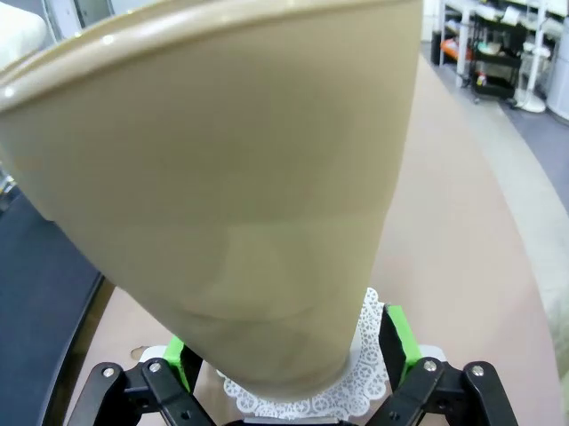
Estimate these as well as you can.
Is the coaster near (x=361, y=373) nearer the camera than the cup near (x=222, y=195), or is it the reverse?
The cup
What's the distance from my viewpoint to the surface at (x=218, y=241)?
2.7 inches
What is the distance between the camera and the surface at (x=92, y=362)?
6.3 inches
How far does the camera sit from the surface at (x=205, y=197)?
2.5 inches
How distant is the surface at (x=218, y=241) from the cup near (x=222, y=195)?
0.5 inches
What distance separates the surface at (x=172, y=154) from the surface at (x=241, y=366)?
3.2 inches
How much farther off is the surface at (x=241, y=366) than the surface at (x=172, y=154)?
1.9 inches
